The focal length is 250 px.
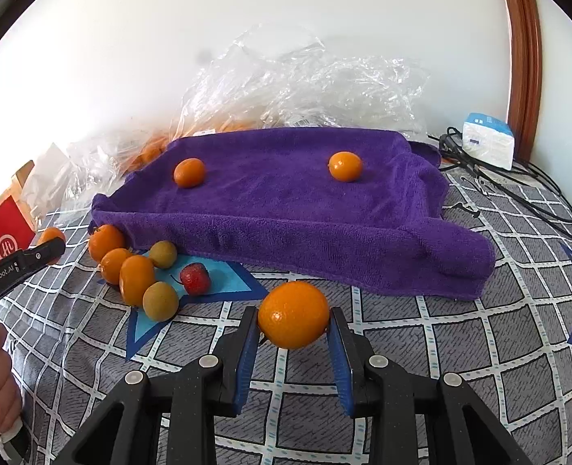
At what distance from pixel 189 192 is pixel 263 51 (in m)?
0.307

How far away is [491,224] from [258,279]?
0.215 metres

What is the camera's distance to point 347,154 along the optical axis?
23.9cm

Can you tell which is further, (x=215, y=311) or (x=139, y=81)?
(x=139, y=81)

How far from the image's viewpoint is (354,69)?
31.2 cm

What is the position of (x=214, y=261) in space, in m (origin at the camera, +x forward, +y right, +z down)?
(0.193, -0.057, 0.022)

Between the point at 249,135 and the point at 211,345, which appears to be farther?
the point at 249,135

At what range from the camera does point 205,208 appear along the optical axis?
0.815ft

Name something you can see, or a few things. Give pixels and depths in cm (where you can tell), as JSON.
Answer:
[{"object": "smaller orange", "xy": [293, 314], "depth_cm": 10.0}, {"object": "purple towel", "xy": [288, 214]}]

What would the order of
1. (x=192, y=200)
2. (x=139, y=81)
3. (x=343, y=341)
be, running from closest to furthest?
(x=343, y=341)
(x=192, y=200)
(x=139, y=81)

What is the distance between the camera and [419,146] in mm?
270

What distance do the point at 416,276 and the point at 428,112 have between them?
0.418 metres

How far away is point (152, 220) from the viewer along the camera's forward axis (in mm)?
193

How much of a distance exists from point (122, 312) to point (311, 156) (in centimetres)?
27.1

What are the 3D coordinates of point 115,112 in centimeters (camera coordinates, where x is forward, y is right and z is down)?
(46.7, -42.7, -30.9)

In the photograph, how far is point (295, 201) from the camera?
0.235 meters

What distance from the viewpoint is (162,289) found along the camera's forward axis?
0.500ft

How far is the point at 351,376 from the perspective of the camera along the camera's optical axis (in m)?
0.068
